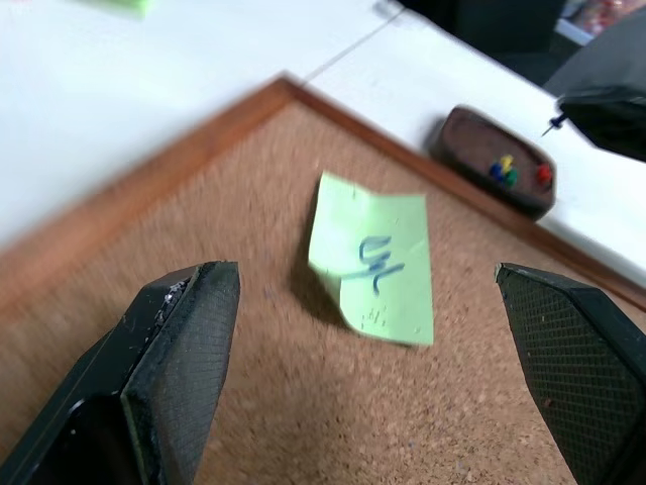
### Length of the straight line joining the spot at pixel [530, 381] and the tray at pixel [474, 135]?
About 23.1 cm

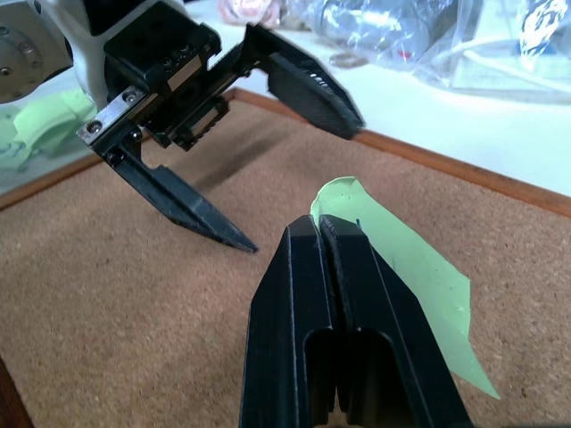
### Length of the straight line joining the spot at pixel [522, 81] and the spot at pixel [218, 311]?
About 34.7 cm

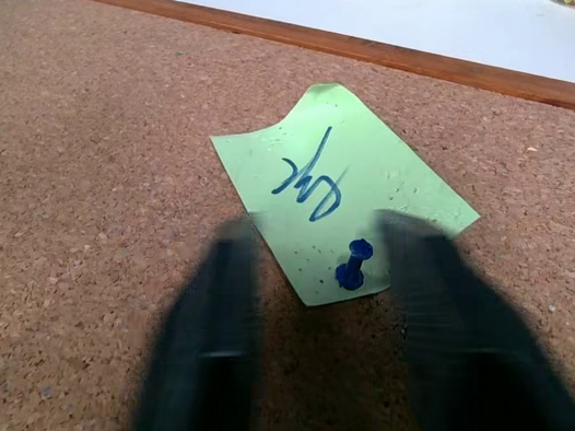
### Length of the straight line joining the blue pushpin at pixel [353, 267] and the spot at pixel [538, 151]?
About 8.9 cm

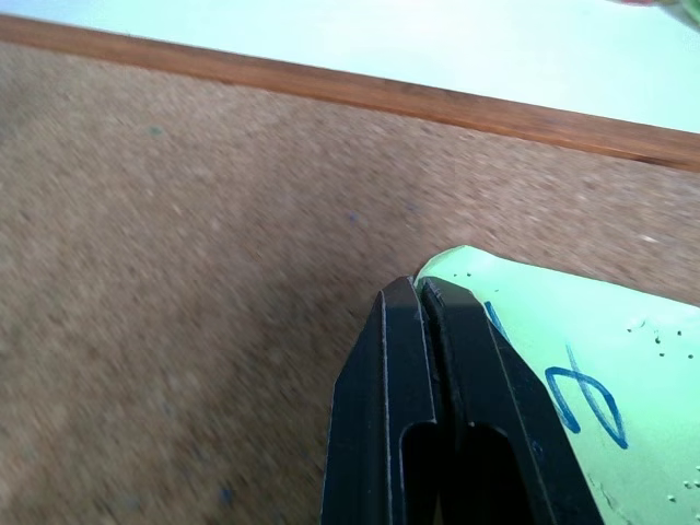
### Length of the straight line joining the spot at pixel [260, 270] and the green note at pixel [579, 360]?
About 7.8 cm

